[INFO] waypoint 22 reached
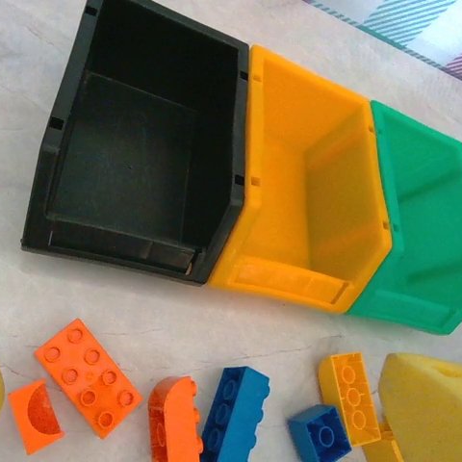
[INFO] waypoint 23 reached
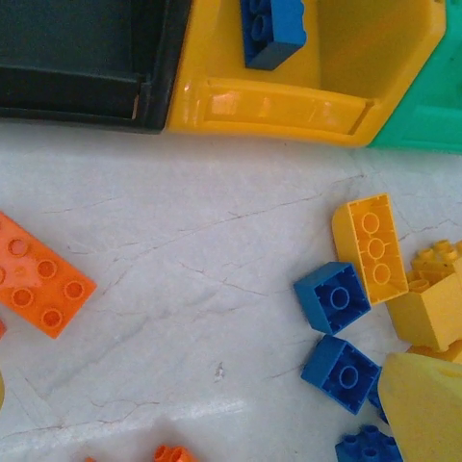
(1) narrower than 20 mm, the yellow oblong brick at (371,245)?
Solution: No
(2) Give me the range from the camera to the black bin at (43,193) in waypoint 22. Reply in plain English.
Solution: Roughly 205 mm.
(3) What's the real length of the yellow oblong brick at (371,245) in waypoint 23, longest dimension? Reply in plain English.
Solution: Roughly 63 mm at its longest.
